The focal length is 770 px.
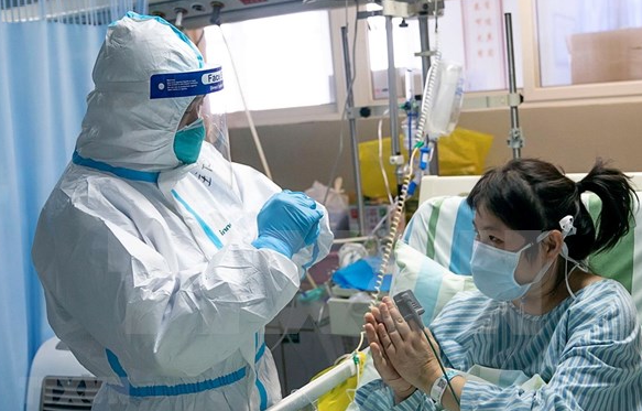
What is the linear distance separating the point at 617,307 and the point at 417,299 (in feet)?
1.37

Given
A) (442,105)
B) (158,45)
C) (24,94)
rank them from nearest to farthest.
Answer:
1. (158,45)
2. (24,94)
3. (442,105)

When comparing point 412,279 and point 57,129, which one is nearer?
point 412,279

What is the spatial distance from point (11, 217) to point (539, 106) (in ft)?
5.81

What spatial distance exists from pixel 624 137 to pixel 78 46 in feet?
5.35

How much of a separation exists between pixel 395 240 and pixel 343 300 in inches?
14.3

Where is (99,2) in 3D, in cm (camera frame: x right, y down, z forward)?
(-58, -53, 202)

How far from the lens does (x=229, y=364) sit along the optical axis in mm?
1468

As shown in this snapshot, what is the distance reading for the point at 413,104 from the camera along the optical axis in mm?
2392

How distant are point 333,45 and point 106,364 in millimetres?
2026

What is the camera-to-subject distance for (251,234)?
5.28ft

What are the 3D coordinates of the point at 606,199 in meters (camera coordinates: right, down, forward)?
(0.50, -0.01, 1.34)

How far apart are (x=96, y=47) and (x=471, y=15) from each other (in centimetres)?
157

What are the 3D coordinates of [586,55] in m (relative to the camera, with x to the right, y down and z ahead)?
(0.98, -0.55, 2.84)

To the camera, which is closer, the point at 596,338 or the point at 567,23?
the point at 596,338

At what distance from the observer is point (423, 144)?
2309mm

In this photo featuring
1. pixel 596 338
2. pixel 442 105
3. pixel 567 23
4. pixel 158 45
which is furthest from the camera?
pixel 567 23

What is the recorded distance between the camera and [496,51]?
118 inches

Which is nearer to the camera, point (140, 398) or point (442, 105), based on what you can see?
point (140, 398)

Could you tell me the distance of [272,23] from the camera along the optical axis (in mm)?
3426

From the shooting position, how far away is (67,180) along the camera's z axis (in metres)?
1.42

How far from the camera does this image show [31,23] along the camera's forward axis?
1887 mm

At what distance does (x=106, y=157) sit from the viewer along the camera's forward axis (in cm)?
145
